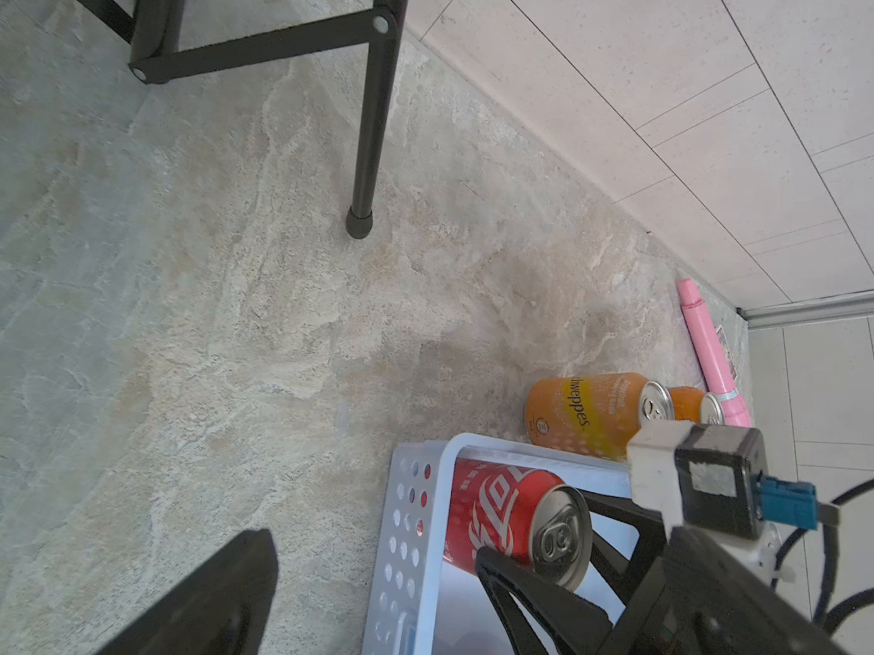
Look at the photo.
> How far do the fingertips need to slide left or right to match up with the red Coca-Cola can seen at (517, 511)?
Right 0.9 in
> In gripper-forward terms, how far away is the red Coca-Cola can seen at (517, 511) from the tips?
3.5 in
